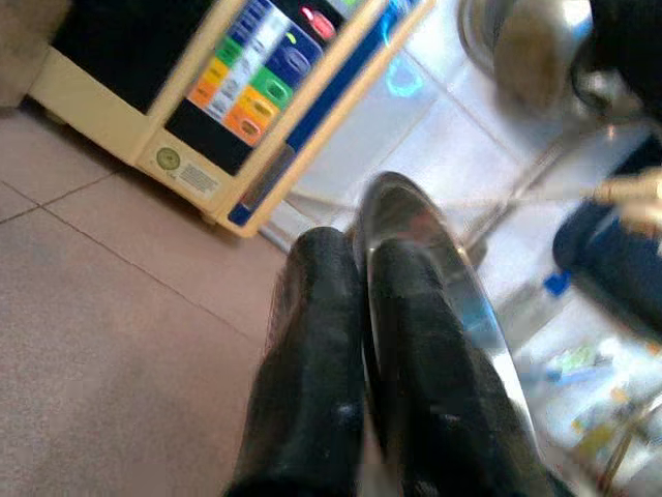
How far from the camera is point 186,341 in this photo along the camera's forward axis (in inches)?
10.28

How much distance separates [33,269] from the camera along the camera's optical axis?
0.220 meters

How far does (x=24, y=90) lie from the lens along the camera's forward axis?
1.027 feet

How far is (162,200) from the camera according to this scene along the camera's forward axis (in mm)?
385

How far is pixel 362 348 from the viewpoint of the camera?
66 millimetres

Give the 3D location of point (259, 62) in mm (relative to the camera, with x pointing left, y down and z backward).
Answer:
(58, -145, -325)

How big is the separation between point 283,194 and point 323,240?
0.928 ft

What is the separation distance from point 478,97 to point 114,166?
0.415 meters

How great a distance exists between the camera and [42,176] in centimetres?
29.0

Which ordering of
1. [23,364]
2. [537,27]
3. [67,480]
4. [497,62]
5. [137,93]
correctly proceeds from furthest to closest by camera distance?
[497,62]
[537,27]
[137,93]
[23,364]
[67,480]

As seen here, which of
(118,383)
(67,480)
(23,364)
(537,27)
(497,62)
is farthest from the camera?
(497,62)

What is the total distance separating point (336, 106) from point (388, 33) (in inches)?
2.61

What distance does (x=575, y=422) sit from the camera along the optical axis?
2.066 ft

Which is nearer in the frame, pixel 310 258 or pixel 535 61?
pixel 310 258

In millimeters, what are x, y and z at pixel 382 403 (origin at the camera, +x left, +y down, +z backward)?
(-8, 24, -65)

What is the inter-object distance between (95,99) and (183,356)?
21.5cm

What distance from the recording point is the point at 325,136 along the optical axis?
0.347 m

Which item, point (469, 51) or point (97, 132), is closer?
point (97, 132)

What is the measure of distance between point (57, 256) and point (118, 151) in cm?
12.8

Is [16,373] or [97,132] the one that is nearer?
[16,373]

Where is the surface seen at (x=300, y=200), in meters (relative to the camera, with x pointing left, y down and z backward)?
(0.043, -0.063, -0.545)

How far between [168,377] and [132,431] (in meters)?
0.041

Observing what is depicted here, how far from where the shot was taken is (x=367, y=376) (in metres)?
0.070
